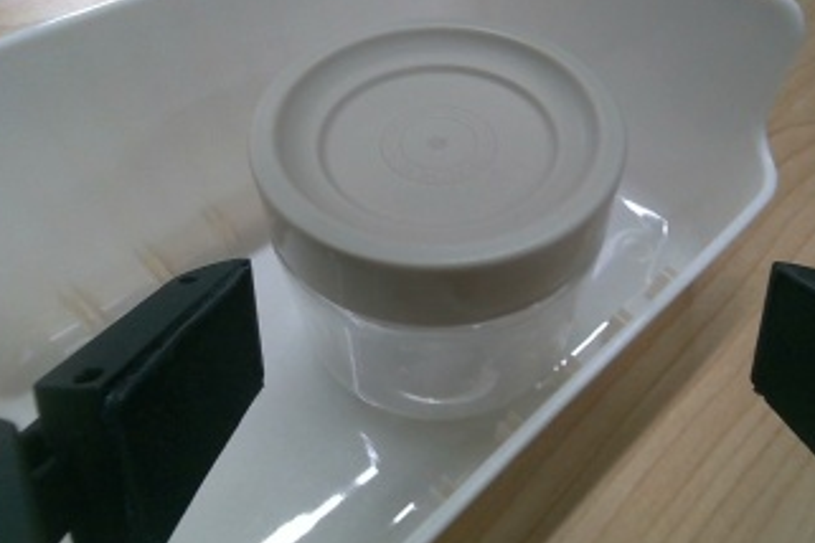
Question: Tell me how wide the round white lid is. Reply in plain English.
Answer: Something like 7.1 cm.

